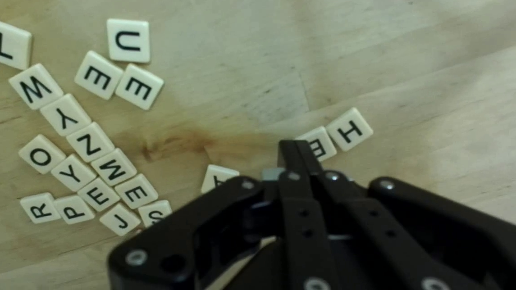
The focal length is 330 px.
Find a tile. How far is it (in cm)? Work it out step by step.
Position in the image: (98, 75)
Edge pixels: (80, 65), (116, 84)
Size in pixels = sqrt((116 - 80)^2 + (84 - 65)^2) = 41 px
Physical size ≈ 1.9 cm
Distance = focal length * physical size / size in pixels = 330 * 1.9 / 41 = 15.3 cm
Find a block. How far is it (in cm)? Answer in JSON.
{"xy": [8, 39], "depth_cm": 15.3}
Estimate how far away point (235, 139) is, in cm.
18.2
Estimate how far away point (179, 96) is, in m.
0.170
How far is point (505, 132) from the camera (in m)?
0.180
